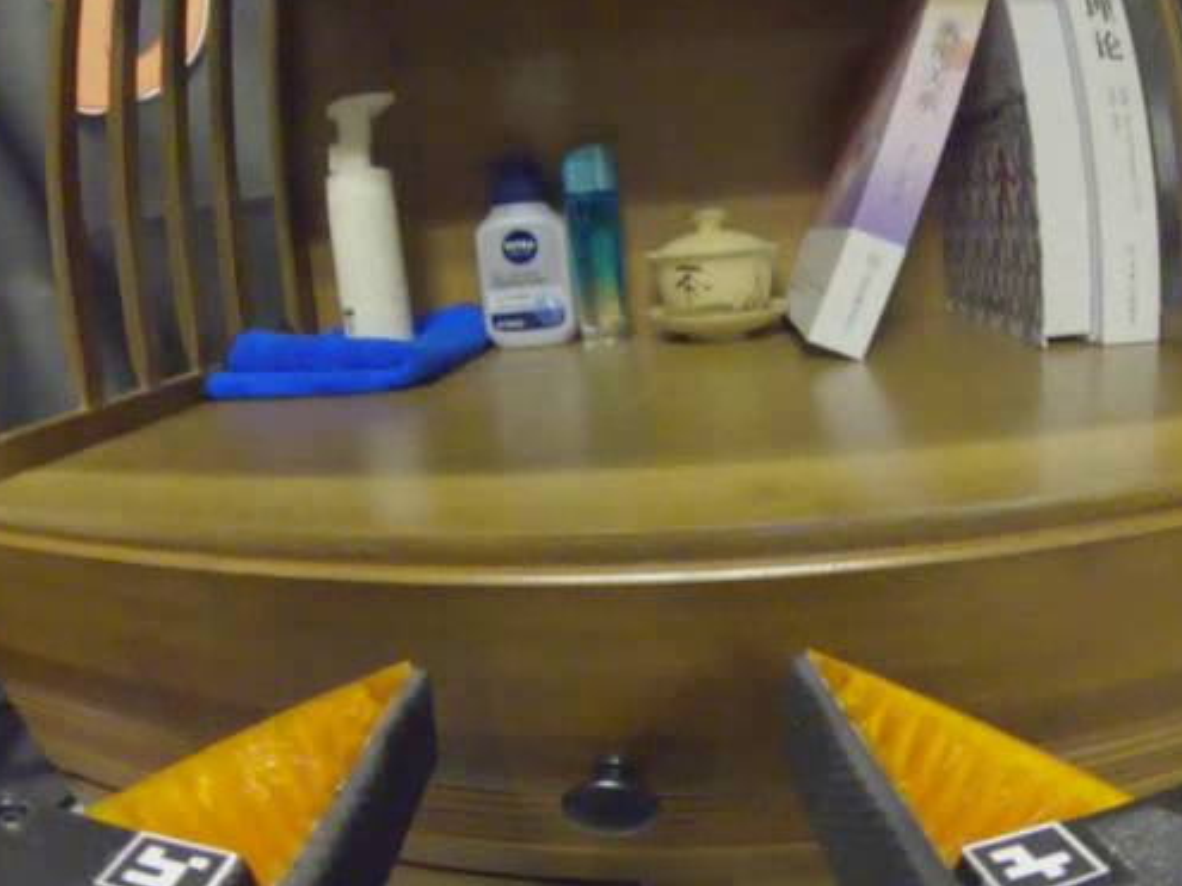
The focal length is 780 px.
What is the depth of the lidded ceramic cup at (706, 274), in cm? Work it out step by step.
Real span ≈ 7.8 cm
Endpoints: (648, 274), (782, 274)
Span in pixels = 782 − 648 = 134 px
Distance from the camera = focal length × real span ÷ span in pixels = 780 × 7.8 ÷ 134 = 45.4 cm
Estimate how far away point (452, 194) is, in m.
0.52
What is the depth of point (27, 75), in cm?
81.2
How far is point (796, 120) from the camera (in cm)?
47.9
